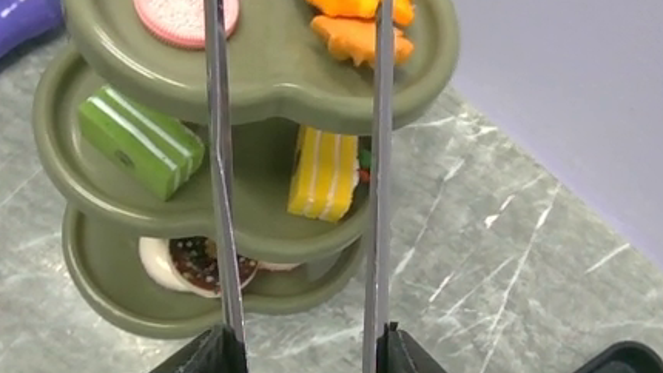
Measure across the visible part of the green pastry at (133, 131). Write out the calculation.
True size ~ 6.9 cm
Edge pixels: (89, 97), (190, 175)
Size in pixels = sqrt((190 - 89)**2 + (175 - 97)**2) = 128 px
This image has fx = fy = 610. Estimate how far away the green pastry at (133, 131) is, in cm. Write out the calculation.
Depth = focal length * true size / size in pixels = 610 * 6.9 / 128 = 32.9 cm
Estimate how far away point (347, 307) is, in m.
0.52
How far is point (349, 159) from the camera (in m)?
0.37
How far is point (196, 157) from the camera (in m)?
0.35
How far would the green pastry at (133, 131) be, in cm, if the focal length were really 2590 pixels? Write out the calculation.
Depth = focal length * true size / size in pixels = 2590 * 6.9 / 128 = 139.6 cm
